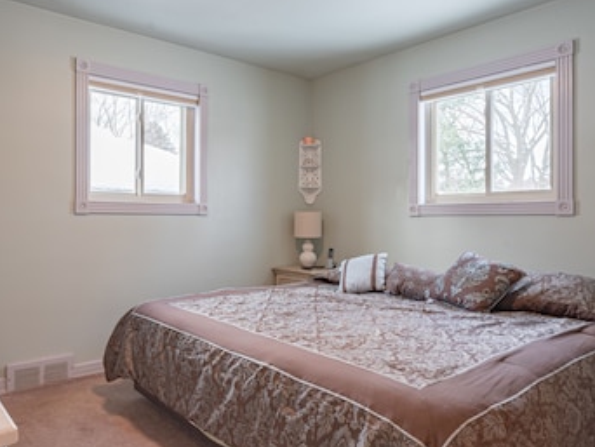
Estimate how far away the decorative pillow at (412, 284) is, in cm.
308.7
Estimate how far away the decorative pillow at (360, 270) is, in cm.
328.9
